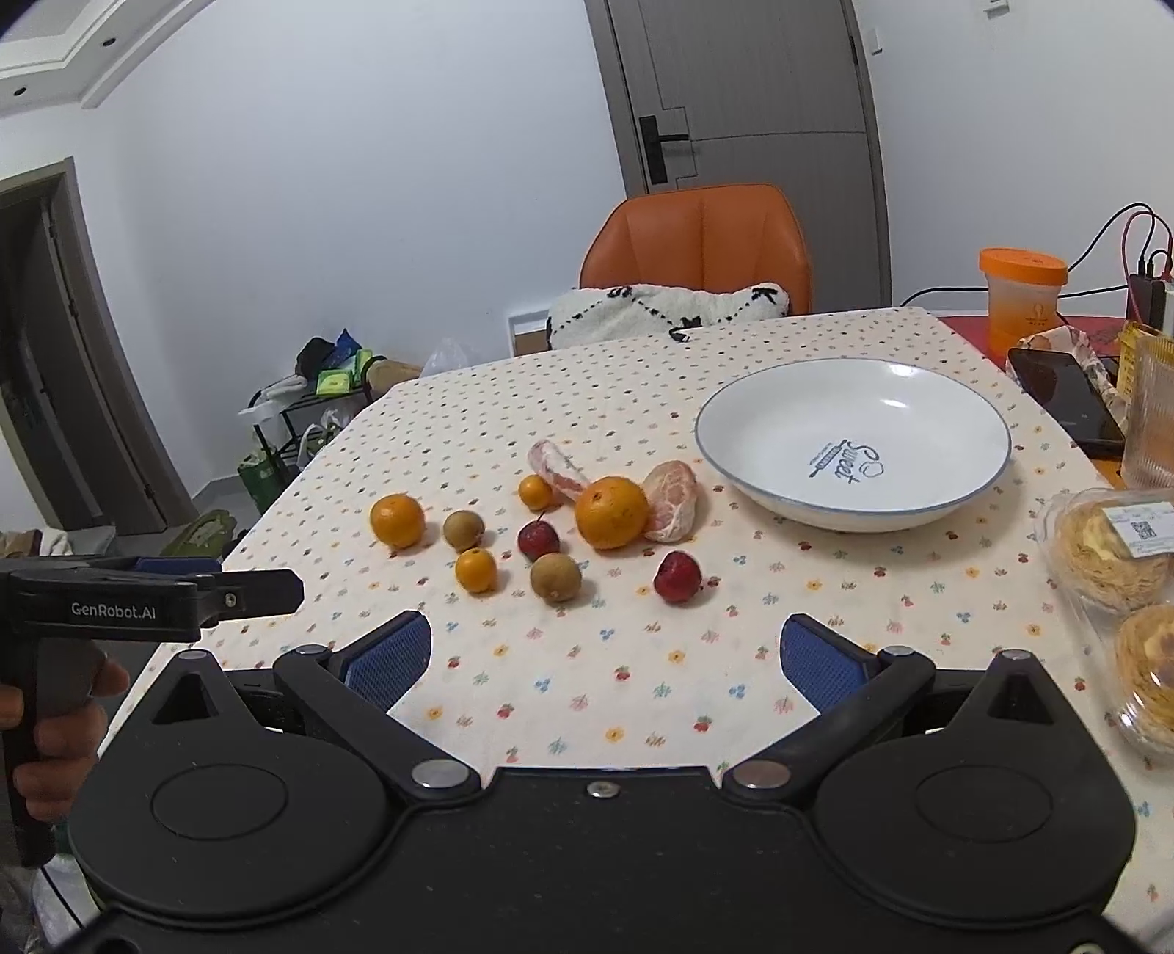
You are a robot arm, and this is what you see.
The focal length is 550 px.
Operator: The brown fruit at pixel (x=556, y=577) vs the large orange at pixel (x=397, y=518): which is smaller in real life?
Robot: The brown fruit.
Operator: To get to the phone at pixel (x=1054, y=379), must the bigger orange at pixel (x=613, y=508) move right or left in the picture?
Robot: Right.
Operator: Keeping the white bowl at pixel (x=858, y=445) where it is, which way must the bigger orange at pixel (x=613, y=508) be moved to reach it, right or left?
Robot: Right.
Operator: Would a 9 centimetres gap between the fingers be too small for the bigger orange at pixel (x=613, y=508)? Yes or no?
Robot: No.
